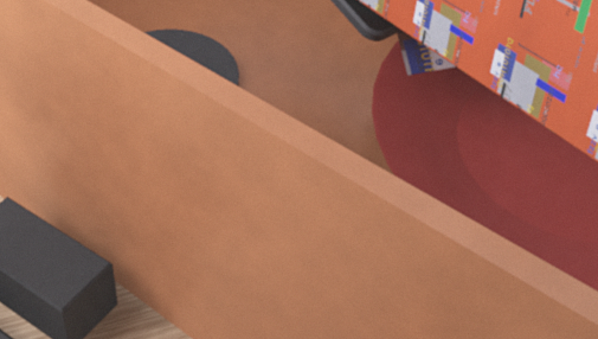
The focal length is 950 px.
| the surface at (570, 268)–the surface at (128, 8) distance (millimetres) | 333 |
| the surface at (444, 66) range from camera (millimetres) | 542 |
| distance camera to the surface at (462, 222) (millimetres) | 306 |
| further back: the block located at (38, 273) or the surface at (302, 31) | surface at (302, 31) |
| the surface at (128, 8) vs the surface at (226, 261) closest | surface at (226, 261) |
